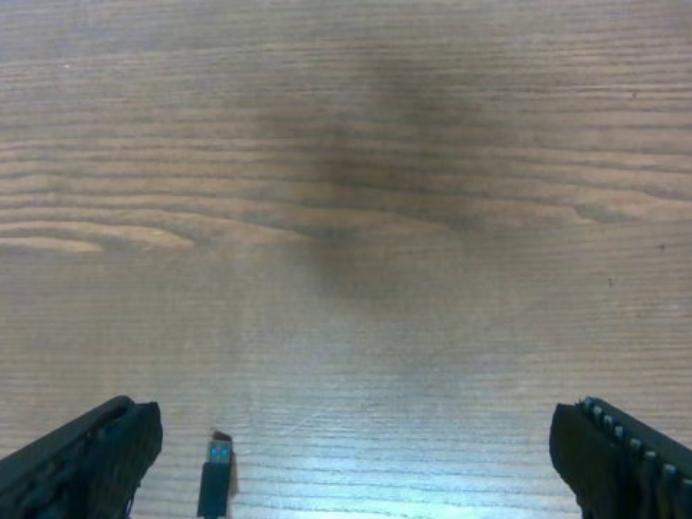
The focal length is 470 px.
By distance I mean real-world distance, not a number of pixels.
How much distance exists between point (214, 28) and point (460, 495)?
34.4 cm

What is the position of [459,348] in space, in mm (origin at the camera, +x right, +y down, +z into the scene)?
(67, 53, 277)

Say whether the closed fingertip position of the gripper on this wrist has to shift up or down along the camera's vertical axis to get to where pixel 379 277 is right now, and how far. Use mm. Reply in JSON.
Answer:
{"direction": "up", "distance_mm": 23}

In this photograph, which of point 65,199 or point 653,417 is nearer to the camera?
point 653,417

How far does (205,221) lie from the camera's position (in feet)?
1.00

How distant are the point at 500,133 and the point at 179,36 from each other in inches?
9.19

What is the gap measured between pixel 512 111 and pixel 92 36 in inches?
11.81

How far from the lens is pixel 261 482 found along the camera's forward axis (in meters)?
0.27

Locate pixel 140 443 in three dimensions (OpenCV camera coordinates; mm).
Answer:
(-40, 36, 91)

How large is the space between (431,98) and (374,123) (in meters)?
0.04

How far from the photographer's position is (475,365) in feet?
0.90

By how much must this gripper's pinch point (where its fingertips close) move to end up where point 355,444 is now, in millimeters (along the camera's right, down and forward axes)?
(4, 74, 176)

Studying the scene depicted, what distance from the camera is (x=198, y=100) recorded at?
32.2cm

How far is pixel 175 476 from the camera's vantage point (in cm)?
27.6

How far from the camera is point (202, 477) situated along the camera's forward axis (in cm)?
25.8

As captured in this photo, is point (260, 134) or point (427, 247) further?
point (260, 134)

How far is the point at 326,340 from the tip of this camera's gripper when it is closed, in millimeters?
190

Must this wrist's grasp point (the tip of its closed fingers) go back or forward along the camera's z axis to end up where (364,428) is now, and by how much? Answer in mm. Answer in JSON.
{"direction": "forward", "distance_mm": 178}

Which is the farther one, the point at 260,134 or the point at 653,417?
the point at 260,134

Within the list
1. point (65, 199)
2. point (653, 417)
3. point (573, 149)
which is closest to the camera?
point (653, 417)

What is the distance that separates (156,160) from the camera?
31.6 cm

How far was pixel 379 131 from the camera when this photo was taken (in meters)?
0.31

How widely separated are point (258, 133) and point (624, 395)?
10.92 inches

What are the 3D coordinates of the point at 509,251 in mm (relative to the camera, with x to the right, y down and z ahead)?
(101, -5, 285)

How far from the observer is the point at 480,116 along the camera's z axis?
30.3 cm

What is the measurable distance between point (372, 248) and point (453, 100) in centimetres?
11.3

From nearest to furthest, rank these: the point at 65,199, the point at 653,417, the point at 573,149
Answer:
the point at 653,417 → the point at 573,149 → the point at 65,199
